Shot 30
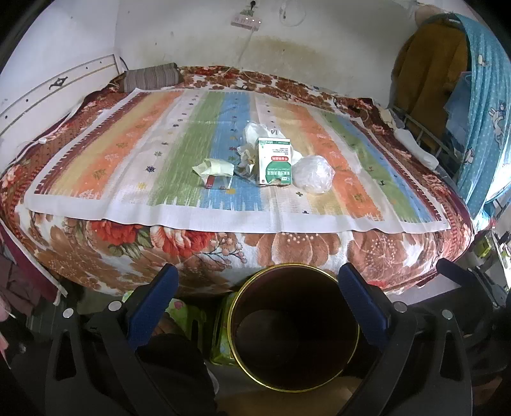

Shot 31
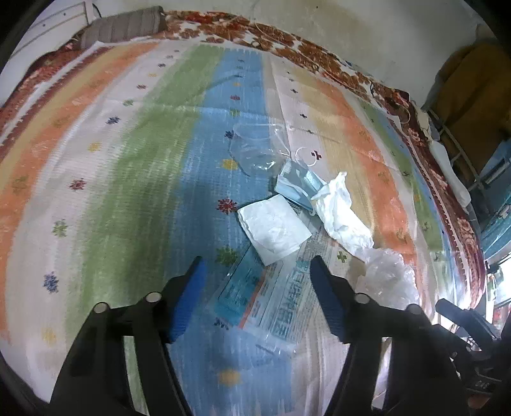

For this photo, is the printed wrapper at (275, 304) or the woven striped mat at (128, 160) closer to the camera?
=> The printed wrapper
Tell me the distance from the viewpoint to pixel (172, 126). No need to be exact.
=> About 244mm
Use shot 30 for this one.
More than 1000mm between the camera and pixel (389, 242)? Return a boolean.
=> False
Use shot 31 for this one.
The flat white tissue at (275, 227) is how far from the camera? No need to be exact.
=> About 201mm
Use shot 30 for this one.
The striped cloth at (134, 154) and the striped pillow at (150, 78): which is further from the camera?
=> The striped pillow
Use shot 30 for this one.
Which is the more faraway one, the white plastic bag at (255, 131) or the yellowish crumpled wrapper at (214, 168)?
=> The white plastic bag
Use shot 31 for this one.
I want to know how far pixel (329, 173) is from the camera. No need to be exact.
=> About 303mm
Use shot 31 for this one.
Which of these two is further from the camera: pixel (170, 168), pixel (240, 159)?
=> Pixel (240, 159)
